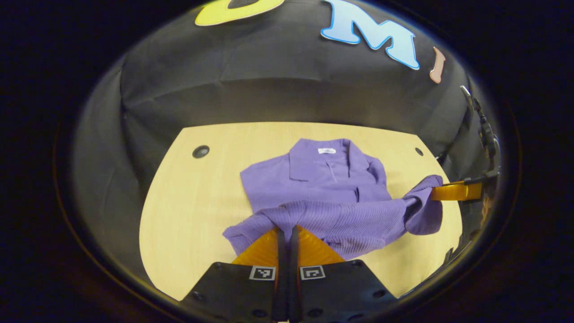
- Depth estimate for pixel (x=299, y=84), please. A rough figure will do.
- Around 38 centimeters.
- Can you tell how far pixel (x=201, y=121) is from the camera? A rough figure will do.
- It's roughly 48 centimeters from the lens.
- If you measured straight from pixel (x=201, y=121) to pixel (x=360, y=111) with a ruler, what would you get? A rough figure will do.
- The distance is about 63 centimeters.
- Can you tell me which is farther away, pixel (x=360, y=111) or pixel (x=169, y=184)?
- Pixel (x=360, y=111) is more distant.
